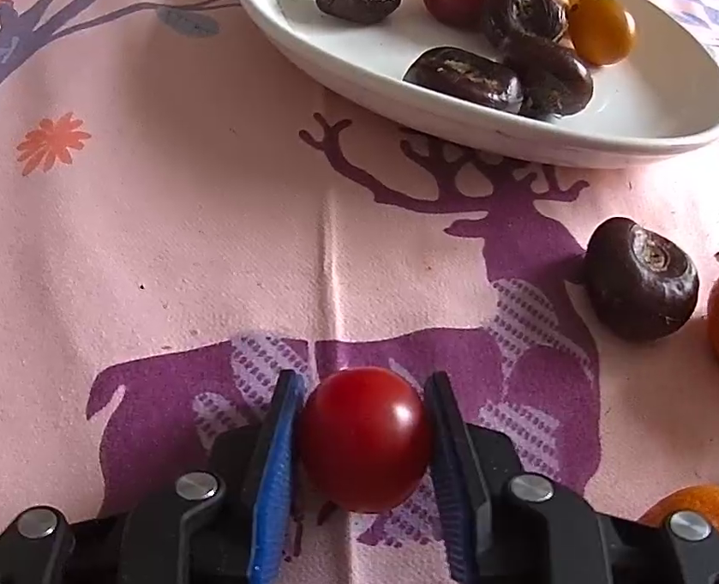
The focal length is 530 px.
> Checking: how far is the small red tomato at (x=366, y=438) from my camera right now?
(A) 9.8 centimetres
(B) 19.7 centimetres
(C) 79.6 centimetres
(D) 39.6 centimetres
A
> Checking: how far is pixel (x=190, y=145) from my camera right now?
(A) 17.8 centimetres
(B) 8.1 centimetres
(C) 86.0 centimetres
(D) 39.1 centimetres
A
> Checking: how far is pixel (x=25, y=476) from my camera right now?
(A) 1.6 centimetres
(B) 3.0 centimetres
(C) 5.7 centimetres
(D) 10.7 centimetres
D
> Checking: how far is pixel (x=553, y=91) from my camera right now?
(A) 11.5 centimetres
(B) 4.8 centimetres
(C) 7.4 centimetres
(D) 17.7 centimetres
D
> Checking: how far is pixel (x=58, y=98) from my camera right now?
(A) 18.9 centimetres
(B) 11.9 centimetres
A
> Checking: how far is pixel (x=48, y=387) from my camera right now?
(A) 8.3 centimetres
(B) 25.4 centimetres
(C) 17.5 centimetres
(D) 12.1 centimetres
D
